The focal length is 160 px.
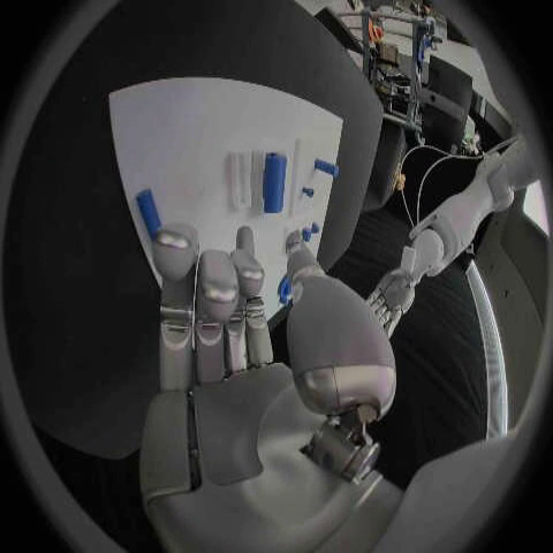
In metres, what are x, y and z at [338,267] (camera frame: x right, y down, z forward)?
(0.602, -0.059, 1.328)

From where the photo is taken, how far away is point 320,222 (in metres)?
0.379

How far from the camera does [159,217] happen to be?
4.73 inches

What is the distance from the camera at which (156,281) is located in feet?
0.479

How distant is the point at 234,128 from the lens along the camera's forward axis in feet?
0.433

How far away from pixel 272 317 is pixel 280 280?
0.359 ft

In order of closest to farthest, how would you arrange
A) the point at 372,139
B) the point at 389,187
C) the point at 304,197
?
1. the point at 304,197
2. the point at 372,139
3. the point at 389,187

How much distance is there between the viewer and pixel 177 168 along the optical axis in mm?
114

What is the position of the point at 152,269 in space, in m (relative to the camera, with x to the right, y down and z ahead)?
(-0.126, -0.006, 0.135)

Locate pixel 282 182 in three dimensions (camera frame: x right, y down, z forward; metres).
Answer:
(0.014, -0.091, 0.176)

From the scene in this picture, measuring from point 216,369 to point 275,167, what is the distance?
0.552 feet

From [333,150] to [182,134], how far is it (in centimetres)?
29.3

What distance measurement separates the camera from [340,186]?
0.382 meters

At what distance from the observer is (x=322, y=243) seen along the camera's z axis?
463 millimetres

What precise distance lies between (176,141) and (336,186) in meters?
0.381

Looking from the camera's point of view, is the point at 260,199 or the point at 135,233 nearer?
the point at 135,233

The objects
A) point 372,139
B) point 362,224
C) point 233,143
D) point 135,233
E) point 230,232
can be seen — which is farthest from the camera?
point 362,224

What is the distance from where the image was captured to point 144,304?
5.65 inches

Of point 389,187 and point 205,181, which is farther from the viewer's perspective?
point 389,187

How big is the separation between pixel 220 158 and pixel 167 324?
0.137 metres

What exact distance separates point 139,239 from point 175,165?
2.57 inches

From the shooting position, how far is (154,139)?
0.088 m

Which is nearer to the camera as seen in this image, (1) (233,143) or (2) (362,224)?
(1) (233,143)
